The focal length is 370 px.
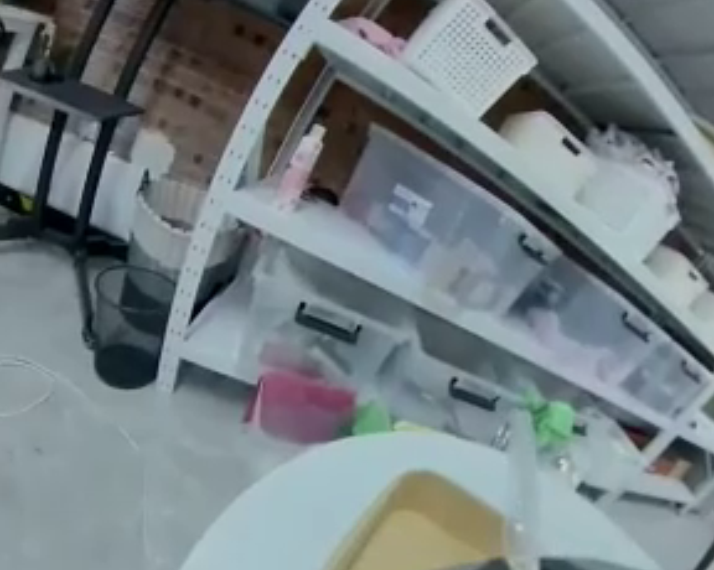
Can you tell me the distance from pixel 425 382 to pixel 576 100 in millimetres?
1194

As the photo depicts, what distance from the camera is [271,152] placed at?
1.458 metres

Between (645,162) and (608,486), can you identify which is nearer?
(645,162)

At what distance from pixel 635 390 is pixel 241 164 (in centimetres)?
149.8

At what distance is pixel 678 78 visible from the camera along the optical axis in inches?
45.47

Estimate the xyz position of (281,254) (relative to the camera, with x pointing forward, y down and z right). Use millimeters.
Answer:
(1283, -99, -239)

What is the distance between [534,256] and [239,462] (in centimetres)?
93.8

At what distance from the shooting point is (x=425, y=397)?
1.085m

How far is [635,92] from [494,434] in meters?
1.145

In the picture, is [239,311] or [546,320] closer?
[546,320]

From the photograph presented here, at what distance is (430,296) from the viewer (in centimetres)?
97.8

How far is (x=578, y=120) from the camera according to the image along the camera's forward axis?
1.329 meters

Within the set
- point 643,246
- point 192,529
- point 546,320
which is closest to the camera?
point 192,529

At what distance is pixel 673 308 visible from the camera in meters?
0.980

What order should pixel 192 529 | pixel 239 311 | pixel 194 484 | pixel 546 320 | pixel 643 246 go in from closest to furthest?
pixel 192 529 < pixel 194 484 < pixel 643 246 < pixel 546 320 < pixel 239 311

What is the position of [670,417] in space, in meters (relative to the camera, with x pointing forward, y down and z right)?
(1.158, 0.536, 1.331)

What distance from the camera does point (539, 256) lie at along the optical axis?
0.962 metres

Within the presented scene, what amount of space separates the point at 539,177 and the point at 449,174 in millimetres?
221

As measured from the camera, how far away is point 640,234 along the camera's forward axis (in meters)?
0.923

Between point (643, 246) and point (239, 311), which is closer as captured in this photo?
point (643, 246)

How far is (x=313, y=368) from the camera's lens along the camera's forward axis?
1.101 metres

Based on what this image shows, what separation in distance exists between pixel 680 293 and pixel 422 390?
1027mm

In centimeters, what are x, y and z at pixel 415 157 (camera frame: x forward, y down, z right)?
(102.3, -34.4, 14.0)
